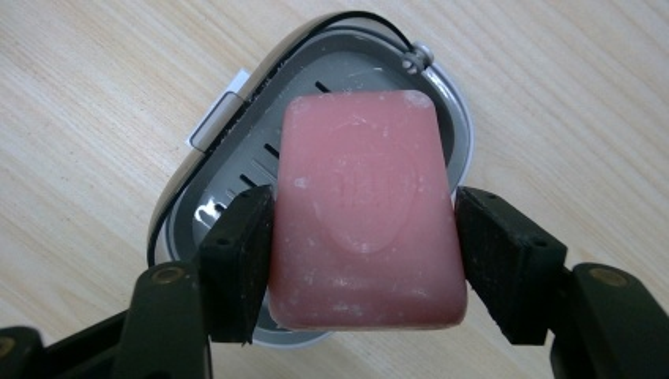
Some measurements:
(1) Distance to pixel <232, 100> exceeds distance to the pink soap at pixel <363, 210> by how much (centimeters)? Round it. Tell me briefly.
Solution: That's about 4 centimetres.
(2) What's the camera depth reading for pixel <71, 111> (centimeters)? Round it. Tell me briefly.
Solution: 17 centimetres, roughly.
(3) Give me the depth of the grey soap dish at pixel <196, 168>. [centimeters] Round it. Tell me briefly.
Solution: The grey soap dish at pixel <196, 168> sits about 13 centimetres away.
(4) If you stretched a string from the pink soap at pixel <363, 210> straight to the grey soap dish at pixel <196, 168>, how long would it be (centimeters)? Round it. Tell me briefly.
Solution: Looks like 8 centimetres.
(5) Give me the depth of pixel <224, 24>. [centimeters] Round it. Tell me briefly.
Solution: The camera is 17 centimetres from pixel <224, 24>.
